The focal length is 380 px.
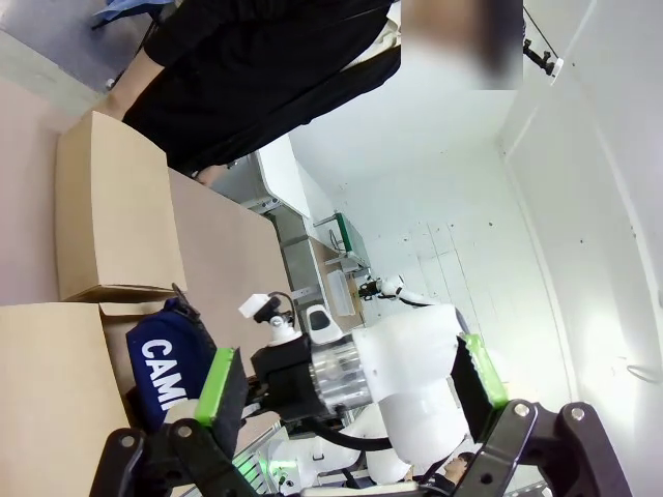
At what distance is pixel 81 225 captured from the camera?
0.383 metres

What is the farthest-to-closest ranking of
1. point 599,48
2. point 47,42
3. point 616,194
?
1. point 616,194
2. point 599,48
3. point 47,42

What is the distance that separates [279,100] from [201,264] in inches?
15.68

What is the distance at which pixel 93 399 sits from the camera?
305mm

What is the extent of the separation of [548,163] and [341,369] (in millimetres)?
3016

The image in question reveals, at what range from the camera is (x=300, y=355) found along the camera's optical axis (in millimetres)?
394

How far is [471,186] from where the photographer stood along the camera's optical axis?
3377 millimetres

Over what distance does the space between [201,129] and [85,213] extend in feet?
1.574

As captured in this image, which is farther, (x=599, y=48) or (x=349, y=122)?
(x=349, y=122)

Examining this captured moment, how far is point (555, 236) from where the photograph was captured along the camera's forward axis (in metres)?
2.854

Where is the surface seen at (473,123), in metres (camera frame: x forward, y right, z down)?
(3.033, 1.263, -1.155)

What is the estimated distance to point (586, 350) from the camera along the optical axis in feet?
8.621

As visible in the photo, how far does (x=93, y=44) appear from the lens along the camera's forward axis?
57.39 inches

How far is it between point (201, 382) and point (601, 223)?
272.8 centimetres

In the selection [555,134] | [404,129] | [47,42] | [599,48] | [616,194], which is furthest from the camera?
[404,129]

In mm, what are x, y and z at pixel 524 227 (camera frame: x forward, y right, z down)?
(3239, 1833, -254)

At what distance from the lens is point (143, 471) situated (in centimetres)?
7.8

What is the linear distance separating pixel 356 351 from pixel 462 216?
10.537 ft

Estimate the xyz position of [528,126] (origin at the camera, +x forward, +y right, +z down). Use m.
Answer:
(2.778, 1.686, -1.086)

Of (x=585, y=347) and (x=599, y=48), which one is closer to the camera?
(x=599, y=48)

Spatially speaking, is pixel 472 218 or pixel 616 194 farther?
pixel 472 218

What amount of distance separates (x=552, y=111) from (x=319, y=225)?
1987 mm

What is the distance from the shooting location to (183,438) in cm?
8.5
